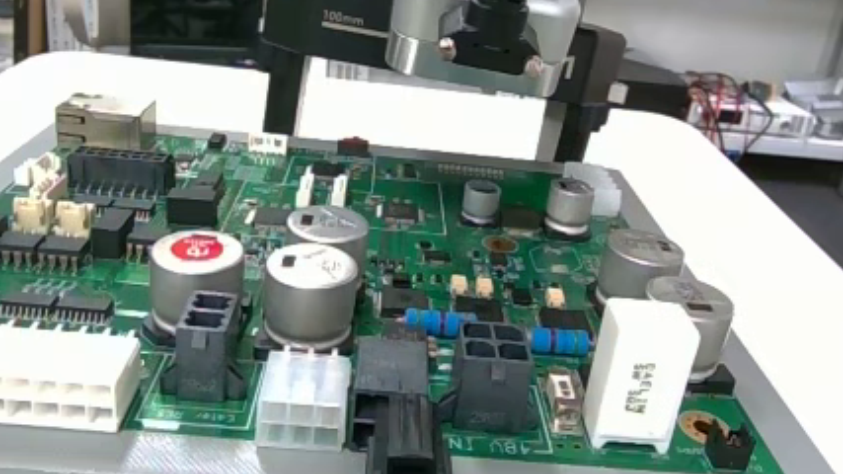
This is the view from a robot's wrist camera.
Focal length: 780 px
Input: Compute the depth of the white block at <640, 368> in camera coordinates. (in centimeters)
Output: 13.4
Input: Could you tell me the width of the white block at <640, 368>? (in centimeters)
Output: 1.6
